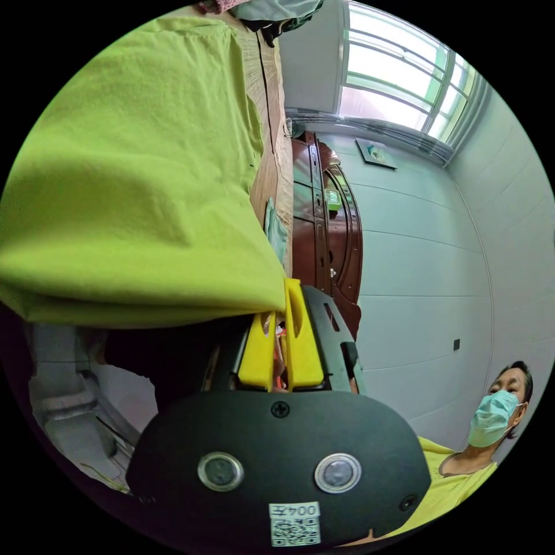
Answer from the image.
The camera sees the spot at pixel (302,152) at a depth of 148.0 cm.
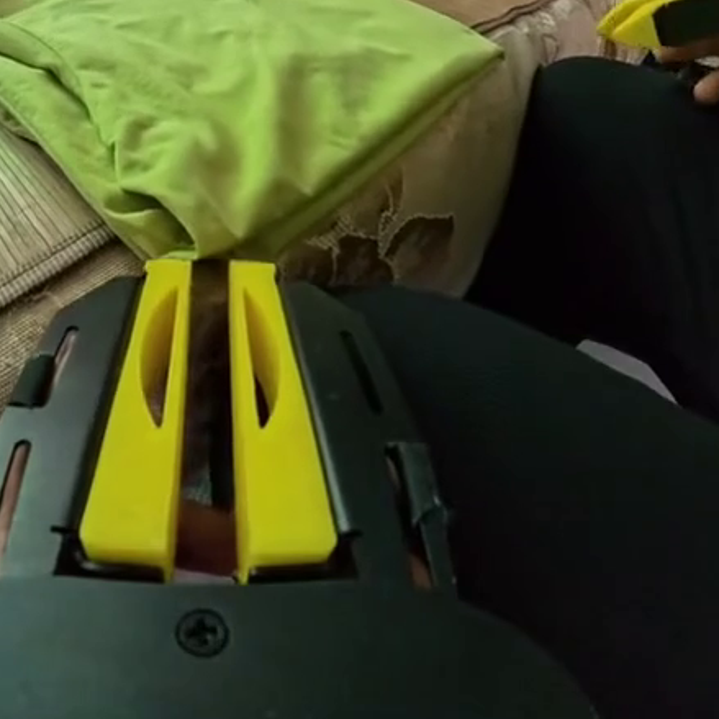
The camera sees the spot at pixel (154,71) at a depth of 22.8 cm.
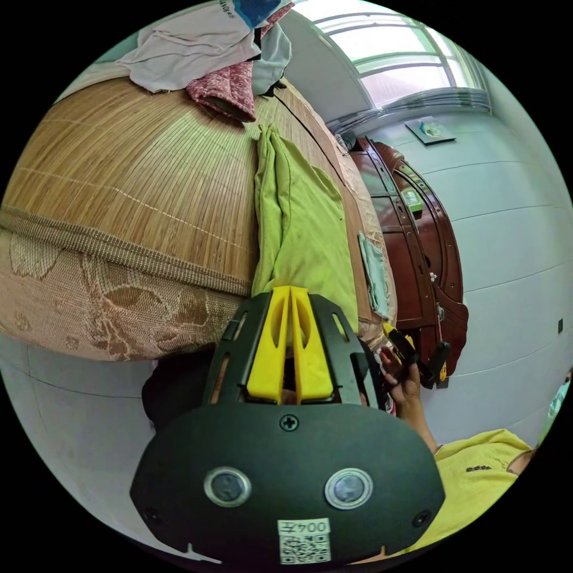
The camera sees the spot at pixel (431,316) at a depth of 92.0 cm.
